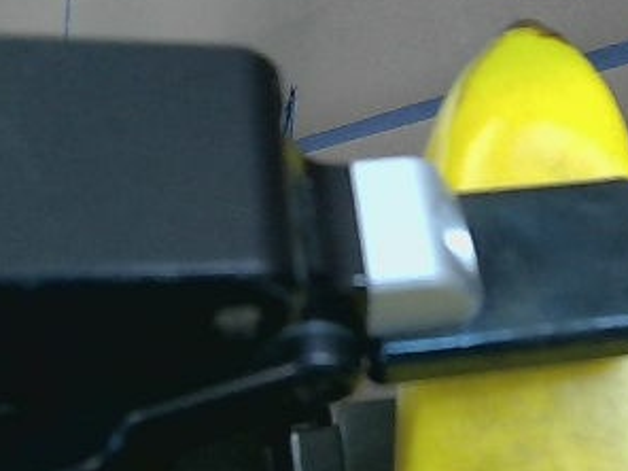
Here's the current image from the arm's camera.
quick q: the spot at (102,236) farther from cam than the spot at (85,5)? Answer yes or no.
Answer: no
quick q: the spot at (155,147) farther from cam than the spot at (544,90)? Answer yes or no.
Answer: no
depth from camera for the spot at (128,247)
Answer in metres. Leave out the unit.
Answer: 0.095
